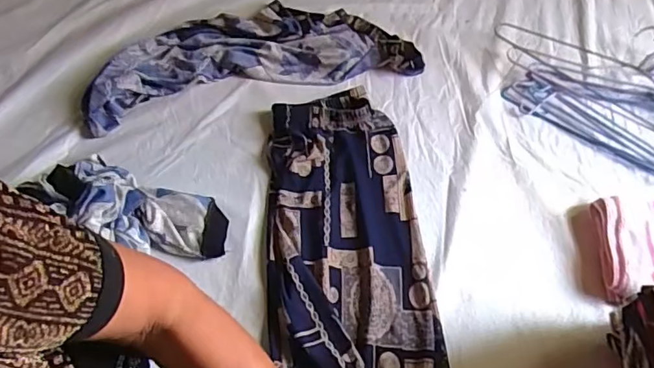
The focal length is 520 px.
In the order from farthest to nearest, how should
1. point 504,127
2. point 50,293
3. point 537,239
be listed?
point 504,127 → point 537,239 → point 50,293

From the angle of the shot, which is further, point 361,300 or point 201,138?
point 201,138

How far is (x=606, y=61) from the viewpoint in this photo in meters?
0.84

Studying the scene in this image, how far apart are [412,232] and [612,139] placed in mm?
351

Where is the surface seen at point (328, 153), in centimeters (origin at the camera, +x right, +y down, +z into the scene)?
(0.2, -4.4, 75.7)

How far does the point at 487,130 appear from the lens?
2.615ft

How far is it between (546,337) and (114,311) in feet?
1.71

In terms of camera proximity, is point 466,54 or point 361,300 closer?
point 361,300

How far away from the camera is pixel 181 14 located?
87.7cm

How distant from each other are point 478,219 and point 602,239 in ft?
0.53

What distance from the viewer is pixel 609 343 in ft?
2.10

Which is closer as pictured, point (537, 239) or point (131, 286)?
point (131, 286)

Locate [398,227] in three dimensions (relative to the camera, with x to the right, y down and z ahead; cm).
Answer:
(9.9, 6.0, 71.9)

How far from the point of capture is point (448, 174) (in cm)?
76.6

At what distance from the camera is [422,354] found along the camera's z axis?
634mm

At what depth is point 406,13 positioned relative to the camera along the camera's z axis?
3.053 feet

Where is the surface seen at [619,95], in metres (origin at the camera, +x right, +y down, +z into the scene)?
(0.467, -0.141, 0.835)

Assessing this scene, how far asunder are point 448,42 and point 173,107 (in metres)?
0.47

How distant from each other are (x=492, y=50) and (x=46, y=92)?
0.73 m

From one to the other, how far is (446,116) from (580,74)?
233 mm

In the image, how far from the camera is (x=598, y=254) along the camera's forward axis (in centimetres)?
69.9

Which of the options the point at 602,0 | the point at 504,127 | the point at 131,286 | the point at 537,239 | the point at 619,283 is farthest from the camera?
the point at 602,0

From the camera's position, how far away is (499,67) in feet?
2.83
